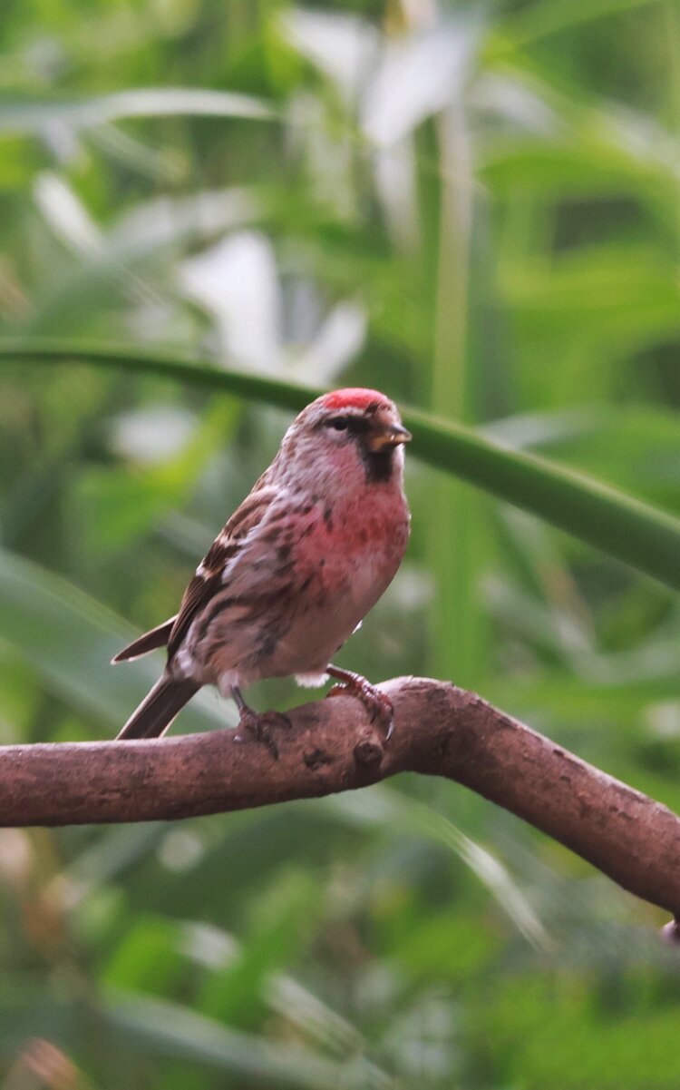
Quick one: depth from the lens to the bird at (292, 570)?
56.7 cm
